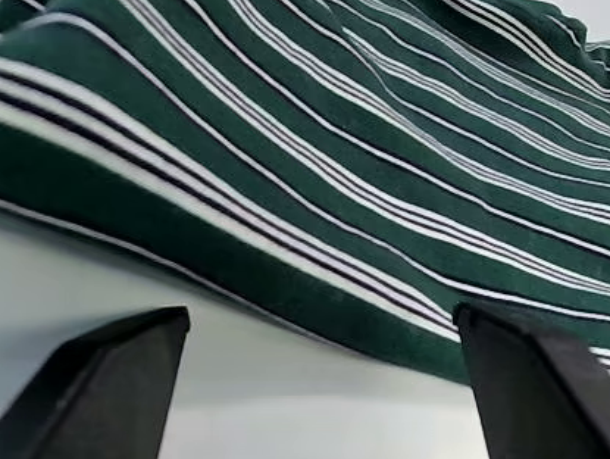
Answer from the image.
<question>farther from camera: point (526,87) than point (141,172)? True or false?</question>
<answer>True</answer>
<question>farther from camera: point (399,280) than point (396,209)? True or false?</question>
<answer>False</answer>
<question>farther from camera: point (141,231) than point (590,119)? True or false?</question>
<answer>False</answer>
